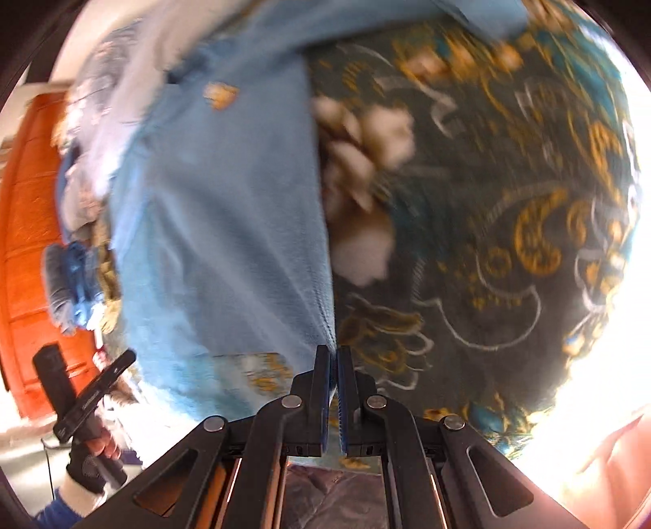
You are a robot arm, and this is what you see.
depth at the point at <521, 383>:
12.3 cm
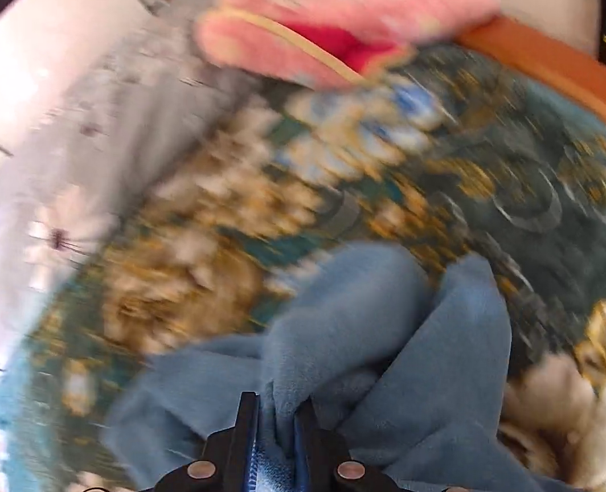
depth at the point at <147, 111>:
46.7 cm
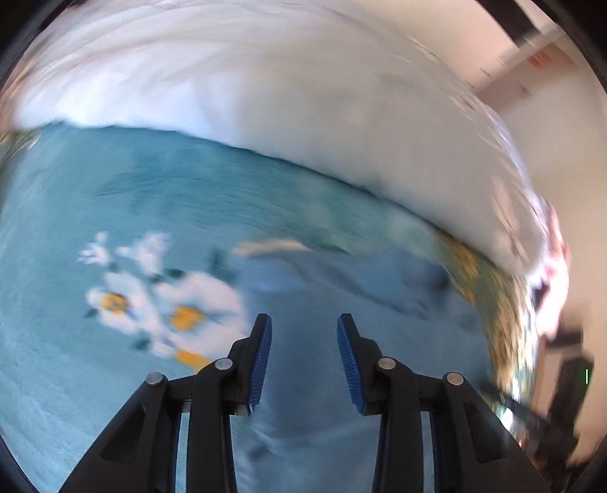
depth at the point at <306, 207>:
23.2 cm
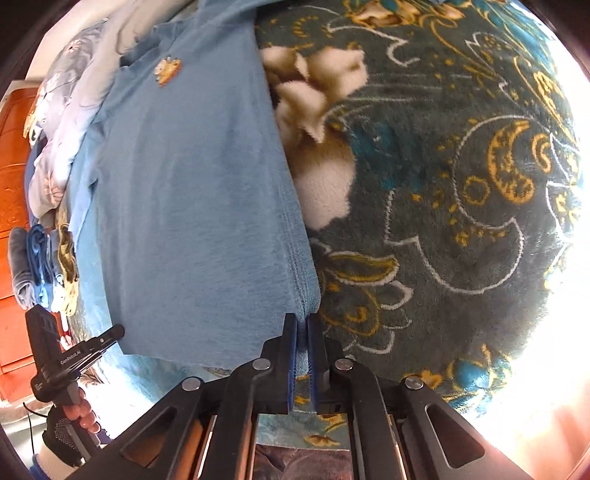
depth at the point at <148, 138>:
15.8 cm
